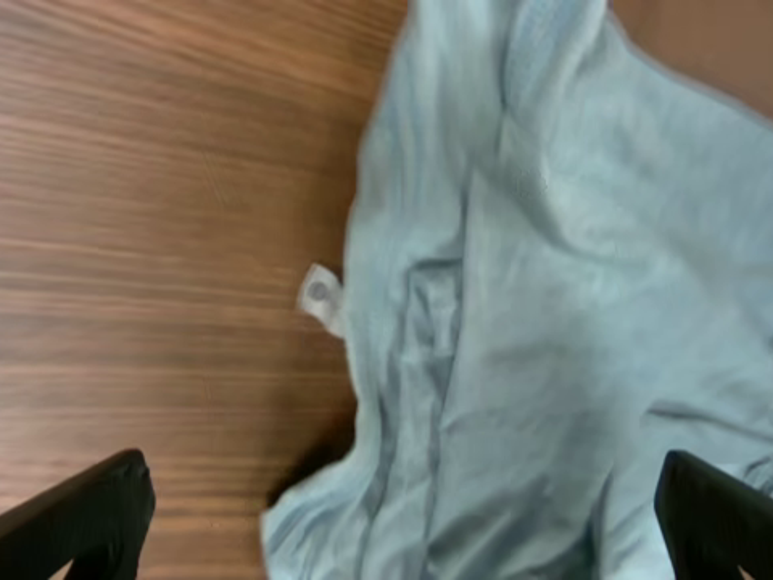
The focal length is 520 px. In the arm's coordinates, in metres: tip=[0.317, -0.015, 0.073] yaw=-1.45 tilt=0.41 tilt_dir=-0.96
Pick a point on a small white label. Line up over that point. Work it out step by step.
Small white label: pixel (319, 300)
Spot straight below the gripper: (312, 327)
Error right in the picture ≈ 0.003 m
Error up in the picture ≈ 0.010 m
Picture right, in the arm's axes = (cos(yaw), sin(yaw)) = (cos(-1.45), sin(-1.45)) = (0.121, -0.993)
Picture up, in the arm's axes = (-sin(yaw), cos(yaw)) = (0.993, 0.121)
Move = error right · picture right + error up · picture up = 0.003 · (0.121, -0.993) + 0.010 · (0.993, 0.121) = (0.010, -0.002) m
New position = tip + move = (0.317, -0.015) + (0.010, -0.002) = (0.327, -0.017) m
Distance to move = √(0.010² + (-0.002)²) = 0.010 m
Lined up before moving (within 0.02 m)? 0.010 < 0.02, so yes
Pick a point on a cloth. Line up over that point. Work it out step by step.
Cloth: pixel (635, 281)
Spot straight below the gripper: (312, 327)
Error right in the picture ≈ 0.138 m
Error up in the picture ≈ 0.004 m
Picture right, in the arm's axes = (cos(yaw), sin(yaw)) = (cos(-1.45), sin(-1.45)) = (0.121, -0.993)
Picture up, in the arm's axes = (-sin(yaw), cos(yaw)) = (0.993, 0.121)
Move = error right · picture right + error up · picture up = 0.138 · (0.121, -0.993) + 0.004 · (0.993, 0.121) = (0.021, -0.137) m
New position = tip + move = (0.317, -0.015) + (0.021, -0.137) = (0.338, -0.152) m
Distance to move = √(0.021² + (-0.137)²) = 0.139 m
Lined up before moving (within 0.02 m)? 0.139 ≥ 0.02, so no
